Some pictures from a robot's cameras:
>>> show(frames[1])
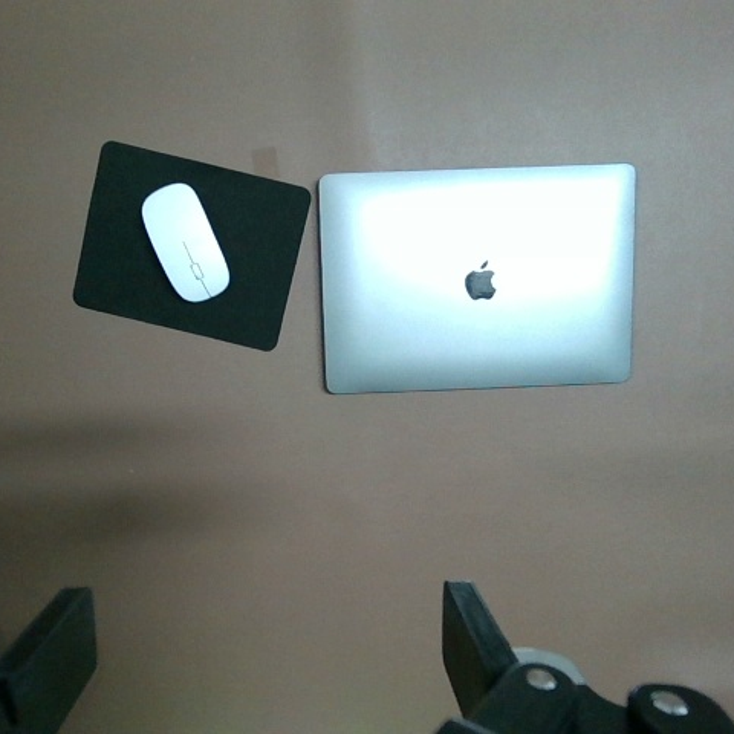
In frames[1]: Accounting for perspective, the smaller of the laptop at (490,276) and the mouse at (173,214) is the mouse.
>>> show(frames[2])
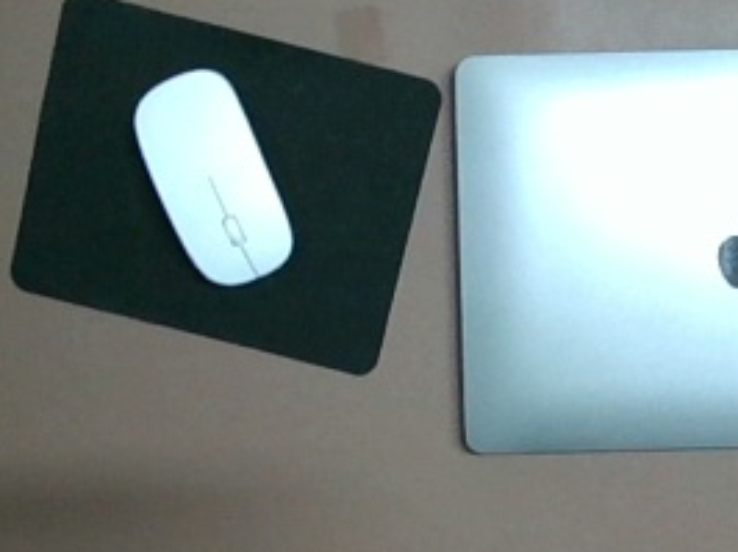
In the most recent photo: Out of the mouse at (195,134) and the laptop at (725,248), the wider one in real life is the laptop.
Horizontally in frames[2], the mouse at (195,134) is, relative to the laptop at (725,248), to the left.
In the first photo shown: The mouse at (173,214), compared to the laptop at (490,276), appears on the left side in the image.
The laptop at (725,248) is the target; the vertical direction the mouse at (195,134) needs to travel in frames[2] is down.
